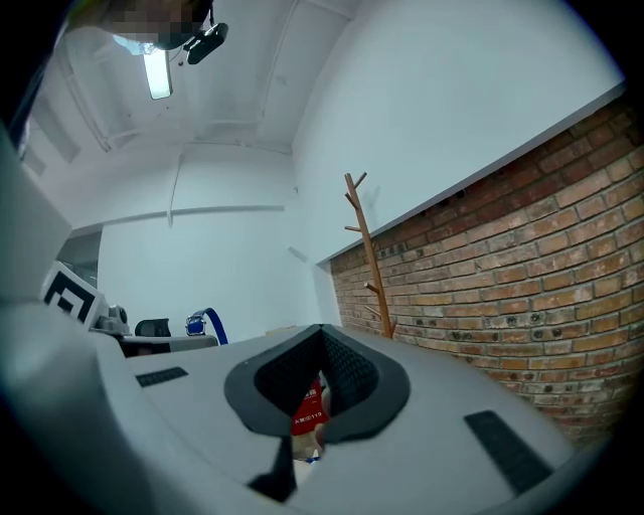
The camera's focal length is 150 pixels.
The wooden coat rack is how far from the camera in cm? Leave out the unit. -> 64
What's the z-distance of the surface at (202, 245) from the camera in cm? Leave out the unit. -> 121
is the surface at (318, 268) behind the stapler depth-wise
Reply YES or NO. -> Stapler not visible
